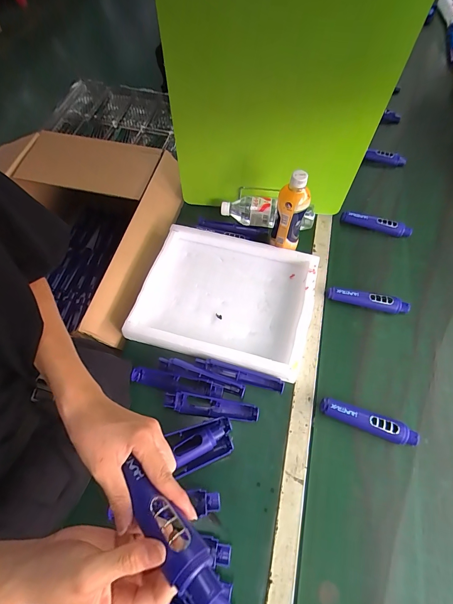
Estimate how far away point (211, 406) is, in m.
0.57
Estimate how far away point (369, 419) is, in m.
0.56
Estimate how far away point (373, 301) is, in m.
0.68
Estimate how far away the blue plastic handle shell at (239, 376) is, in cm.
60.1
